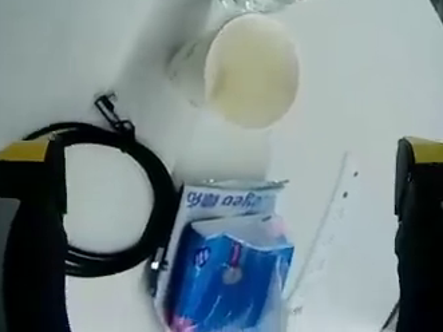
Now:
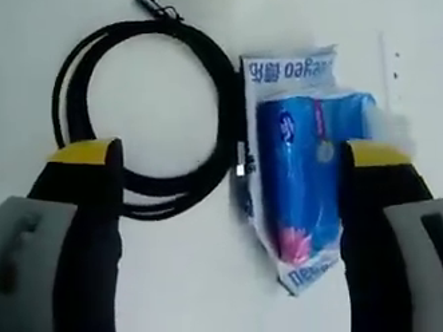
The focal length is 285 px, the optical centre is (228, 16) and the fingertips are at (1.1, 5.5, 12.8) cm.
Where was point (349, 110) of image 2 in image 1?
[265, 257]
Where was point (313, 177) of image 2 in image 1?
[215, 290]
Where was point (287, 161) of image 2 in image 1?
[193, 279]
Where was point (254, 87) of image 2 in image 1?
[188, 210]
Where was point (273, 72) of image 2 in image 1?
[211, 201]
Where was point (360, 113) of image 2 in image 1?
[273, 265]
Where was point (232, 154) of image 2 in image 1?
[152, 251]
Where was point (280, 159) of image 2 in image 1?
[187, 276]
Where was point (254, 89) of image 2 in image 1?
[188, 211]
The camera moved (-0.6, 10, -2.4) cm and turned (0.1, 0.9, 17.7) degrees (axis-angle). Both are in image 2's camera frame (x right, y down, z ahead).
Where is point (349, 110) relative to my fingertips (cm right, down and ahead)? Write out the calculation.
In image 1: (265, 257)
Lens distortion: too large to triangulate
Depth by eye ≈ 18.2 cm
Right of the camera ≈ 8.7 cm
Down from the camera ≈ 6.7 cm
Offset = (right, down, depth) - fingertips = (8.7, 6.7, 18.2) - (1.1, 5.5, 12.8) = (7.6, 1.2, 5.4) cm
Between the fingers? no
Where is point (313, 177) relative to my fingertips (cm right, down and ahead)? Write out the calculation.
In image 1: (215, 290)
Lens distortion: too large to triangulate
Depth by eye ≈ 16.6 cm
Right of the camera ≈ 5.8 cm
Down from the camera ≈ 11.0 cm
Offset = (right, down, depth) - fingertips = (5.8, 11.0, 16.6) - (1.1, 5.5, 12.8) = (4.7, 5.5, 3.8) cm
Between the fingers? no
